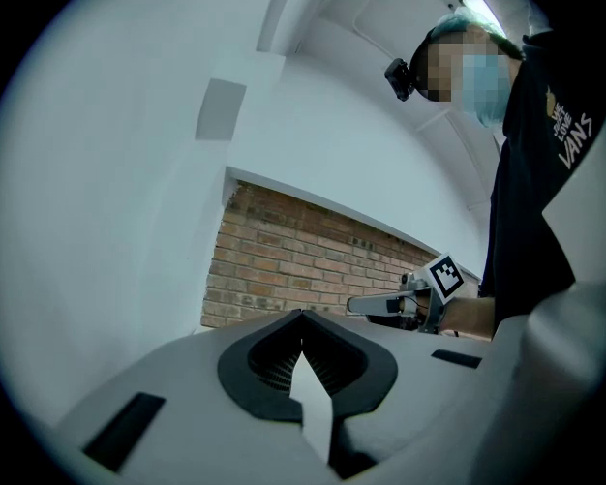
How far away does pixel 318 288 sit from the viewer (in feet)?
2.41

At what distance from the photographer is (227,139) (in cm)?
45.1

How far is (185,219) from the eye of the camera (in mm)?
384

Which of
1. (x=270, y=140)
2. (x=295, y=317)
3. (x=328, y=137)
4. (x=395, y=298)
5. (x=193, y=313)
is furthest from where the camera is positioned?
(x=328, y=137)

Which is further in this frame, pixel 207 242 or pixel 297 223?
pixel 297 223

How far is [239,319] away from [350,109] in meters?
1.54

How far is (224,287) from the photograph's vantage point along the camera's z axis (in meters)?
0.57

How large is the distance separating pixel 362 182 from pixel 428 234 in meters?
0.79

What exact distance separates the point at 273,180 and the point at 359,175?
1.609ft

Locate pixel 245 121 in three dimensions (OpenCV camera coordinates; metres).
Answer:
(-0.264, -0.563, 0.536)

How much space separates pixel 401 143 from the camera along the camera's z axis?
1.07m

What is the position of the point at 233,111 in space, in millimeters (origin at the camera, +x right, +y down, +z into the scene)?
(-246, -471, 389)

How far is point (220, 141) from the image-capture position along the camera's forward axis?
1.469ft

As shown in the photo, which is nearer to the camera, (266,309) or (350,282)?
(266,309)

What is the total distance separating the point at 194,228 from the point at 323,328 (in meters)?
0.48

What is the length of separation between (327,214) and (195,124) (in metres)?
0.75

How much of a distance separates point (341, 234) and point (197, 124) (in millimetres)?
861

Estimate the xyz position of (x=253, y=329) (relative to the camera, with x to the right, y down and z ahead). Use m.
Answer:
(-0.029, 0.051, 0.075)

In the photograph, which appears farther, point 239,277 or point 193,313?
point 239,277

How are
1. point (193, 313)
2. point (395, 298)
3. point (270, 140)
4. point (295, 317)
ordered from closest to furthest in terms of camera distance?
1. point (295, 317)
2. point (395, 298)
3. point (193, 313)
4. point (270, 140)

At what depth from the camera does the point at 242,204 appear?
653mm

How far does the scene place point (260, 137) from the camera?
564mm

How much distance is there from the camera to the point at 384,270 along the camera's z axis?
36.88 inches
